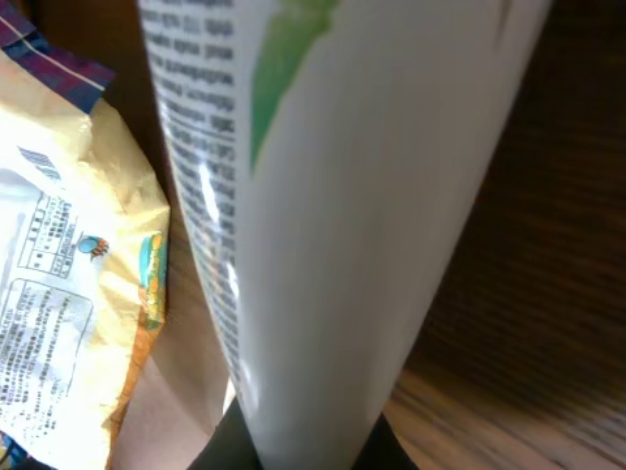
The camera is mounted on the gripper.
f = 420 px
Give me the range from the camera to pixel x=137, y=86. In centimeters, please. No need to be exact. about 15 centimeters
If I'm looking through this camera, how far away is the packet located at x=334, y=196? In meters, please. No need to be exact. about 0.05 meters
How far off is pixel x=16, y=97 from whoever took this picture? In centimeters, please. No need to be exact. about 13 centimeters
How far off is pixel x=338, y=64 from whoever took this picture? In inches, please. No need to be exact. about 2 inches
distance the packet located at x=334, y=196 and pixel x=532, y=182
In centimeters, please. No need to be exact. about 4 centimeters
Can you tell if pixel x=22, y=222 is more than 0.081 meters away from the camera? yes
